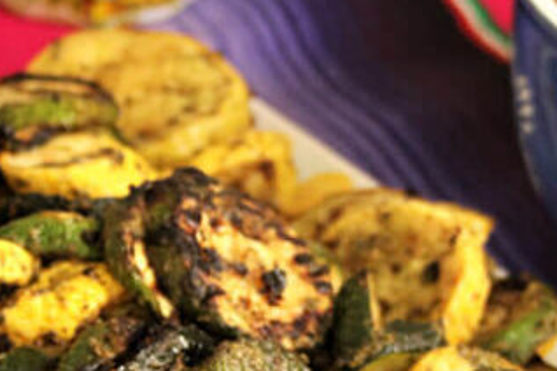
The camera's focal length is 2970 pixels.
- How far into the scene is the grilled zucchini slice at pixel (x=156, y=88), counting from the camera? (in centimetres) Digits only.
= 68.1
